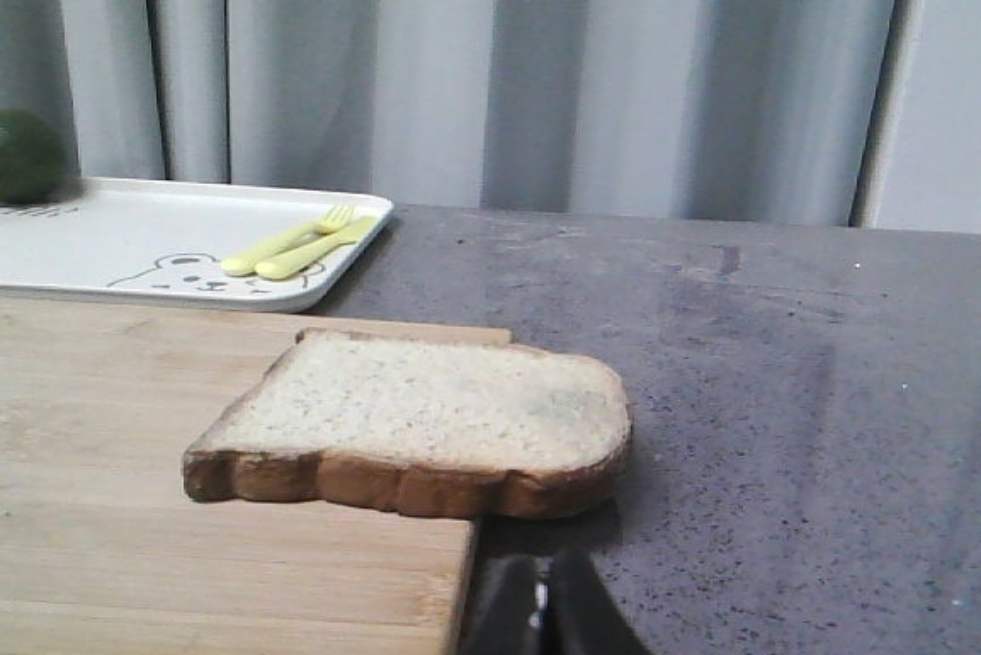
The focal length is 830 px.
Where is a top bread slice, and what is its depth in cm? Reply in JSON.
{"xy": [368, 421], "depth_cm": 28.8}
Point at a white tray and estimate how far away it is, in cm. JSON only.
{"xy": [138, 242], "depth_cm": 56.6}
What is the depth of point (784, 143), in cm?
72.1
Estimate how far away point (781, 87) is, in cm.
70.7
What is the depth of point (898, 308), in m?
0.528
